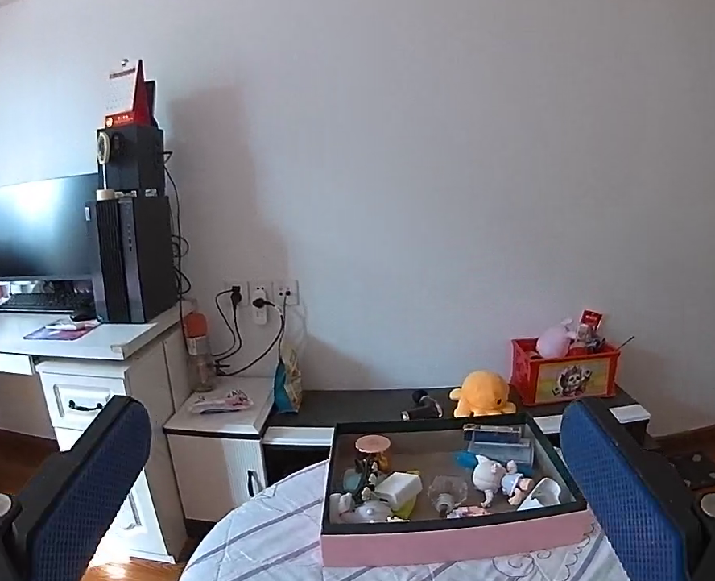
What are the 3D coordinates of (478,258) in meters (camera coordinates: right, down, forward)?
(0.414, -0.107, 1.660)

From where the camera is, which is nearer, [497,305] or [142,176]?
[142,176]

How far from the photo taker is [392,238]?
1655mm

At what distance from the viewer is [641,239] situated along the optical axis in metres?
1.633

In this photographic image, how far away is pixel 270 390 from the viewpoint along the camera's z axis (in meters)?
1.621

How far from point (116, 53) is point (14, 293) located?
1042 millimetres

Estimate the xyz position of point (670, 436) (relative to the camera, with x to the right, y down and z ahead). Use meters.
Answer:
(1.350, 0.654, 1.775)

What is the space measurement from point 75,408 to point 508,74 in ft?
5.713

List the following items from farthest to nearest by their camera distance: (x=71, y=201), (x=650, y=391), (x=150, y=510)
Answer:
(x=650, y=391) > (x=71, y=201) > (x=150, y=510)

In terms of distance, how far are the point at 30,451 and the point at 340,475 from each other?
6.572 ft

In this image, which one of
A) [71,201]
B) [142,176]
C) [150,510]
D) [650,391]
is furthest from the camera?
[650,391]

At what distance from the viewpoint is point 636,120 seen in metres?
1.559

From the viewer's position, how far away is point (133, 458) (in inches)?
3.93

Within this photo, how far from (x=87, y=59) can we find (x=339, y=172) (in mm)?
1110

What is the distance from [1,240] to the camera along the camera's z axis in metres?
1.529

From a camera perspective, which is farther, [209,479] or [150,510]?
[209,479]

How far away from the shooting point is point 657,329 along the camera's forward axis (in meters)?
1.690

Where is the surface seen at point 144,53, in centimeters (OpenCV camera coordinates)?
(-79.2, -86.6, 156.4)

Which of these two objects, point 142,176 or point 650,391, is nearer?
point 142,176

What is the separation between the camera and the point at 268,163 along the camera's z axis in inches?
63.86

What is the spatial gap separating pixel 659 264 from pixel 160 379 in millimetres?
1796

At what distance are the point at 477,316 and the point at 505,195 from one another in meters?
0.428

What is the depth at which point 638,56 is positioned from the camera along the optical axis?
4.970 ft
